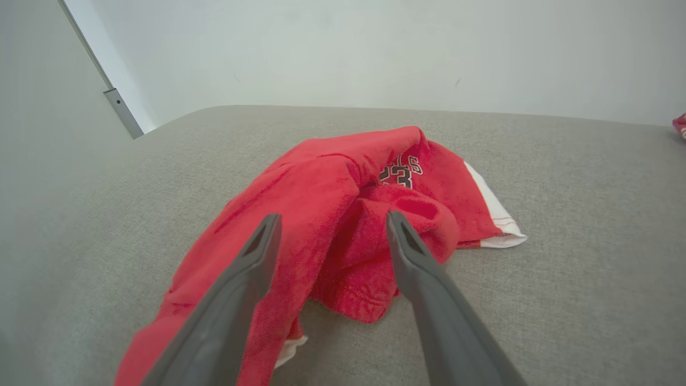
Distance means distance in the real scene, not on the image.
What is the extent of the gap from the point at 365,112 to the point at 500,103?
0.938ft

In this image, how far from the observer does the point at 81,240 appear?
26.7cm

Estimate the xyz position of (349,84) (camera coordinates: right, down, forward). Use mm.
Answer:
(9, -293, 600)

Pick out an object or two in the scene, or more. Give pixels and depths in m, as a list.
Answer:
- red garment (321,183): 0.154 m

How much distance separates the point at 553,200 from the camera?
0.656 feet

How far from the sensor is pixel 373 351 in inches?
5.67

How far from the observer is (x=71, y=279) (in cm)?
22.7

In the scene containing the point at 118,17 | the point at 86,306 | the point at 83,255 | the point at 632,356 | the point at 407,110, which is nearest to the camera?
the point at 632,356

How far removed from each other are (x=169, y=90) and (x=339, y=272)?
1.024 meters

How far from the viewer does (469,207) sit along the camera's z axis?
192 mm

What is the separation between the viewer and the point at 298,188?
6.30 inches

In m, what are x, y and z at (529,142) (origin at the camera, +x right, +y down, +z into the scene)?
(0.191, -0.072, 0.269)

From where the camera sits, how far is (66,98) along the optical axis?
31.79 inches

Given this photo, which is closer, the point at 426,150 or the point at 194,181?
the point at 426,150

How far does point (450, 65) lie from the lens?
0.493 meters

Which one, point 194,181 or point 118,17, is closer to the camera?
point 194,181

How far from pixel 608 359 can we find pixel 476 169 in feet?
0.537

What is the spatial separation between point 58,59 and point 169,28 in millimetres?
414
